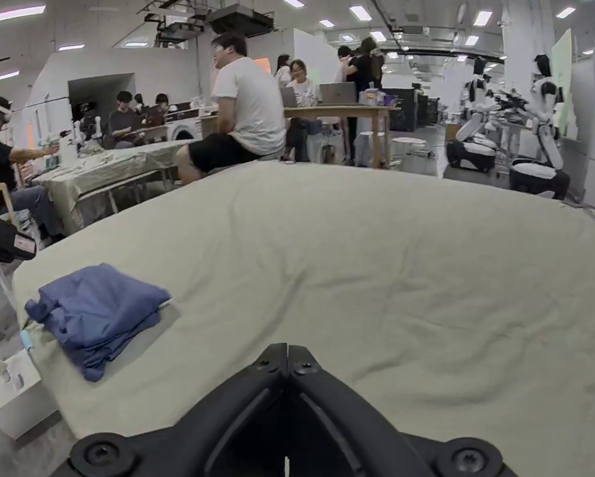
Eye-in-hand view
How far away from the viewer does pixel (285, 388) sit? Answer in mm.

Pixel (285, 388) sits about 86 mm away.

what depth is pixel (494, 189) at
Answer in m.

Approximately 0.820 m.

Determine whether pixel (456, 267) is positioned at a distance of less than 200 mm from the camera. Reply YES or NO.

NO

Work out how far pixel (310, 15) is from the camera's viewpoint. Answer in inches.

Looks like 233.9 in.

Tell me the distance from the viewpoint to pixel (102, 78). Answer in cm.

Estimated at 451.9 cm.

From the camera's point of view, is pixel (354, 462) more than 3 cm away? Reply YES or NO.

YES

